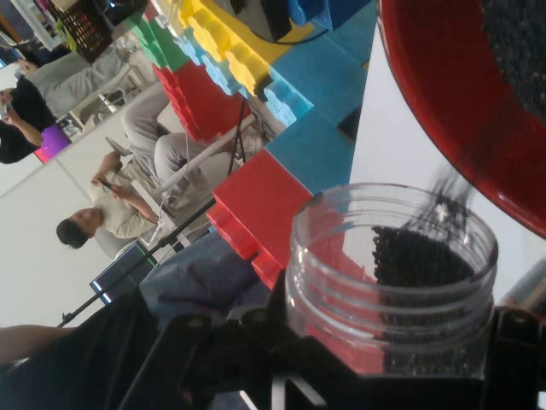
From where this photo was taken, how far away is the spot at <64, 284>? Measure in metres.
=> approx. 3.016 metres
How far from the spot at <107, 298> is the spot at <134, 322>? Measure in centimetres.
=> approx. 147.3 centimetres
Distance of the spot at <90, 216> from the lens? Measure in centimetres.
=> approx. 280.6 centimetres
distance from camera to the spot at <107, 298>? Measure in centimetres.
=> approx. 247.5 centimetres
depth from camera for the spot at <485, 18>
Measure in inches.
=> approx. 8.2 inches
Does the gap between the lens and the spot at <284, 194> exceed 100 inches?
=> nope
